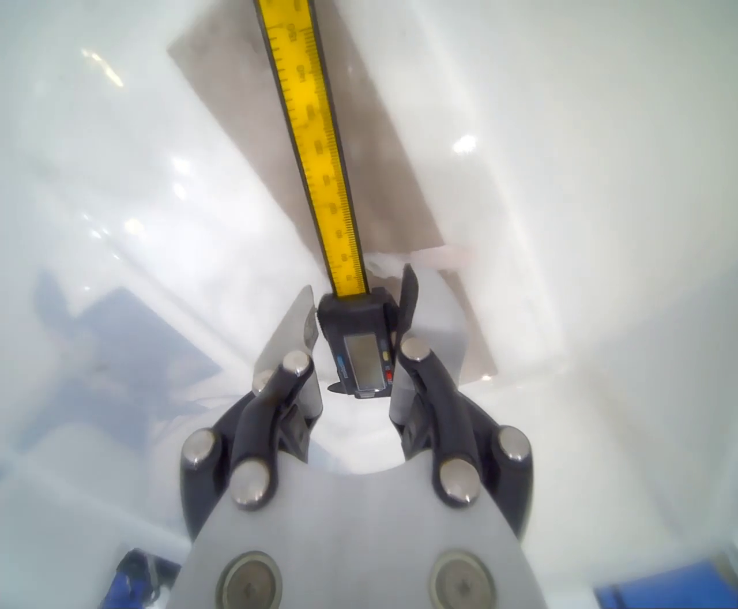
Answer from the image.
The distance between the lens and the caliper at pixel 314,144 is 8.8 cm.
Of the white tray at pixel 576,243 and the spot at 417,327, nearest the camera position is the spot at 417,327.
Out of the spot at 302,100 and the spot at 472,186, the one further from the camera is the spot at 472,186.
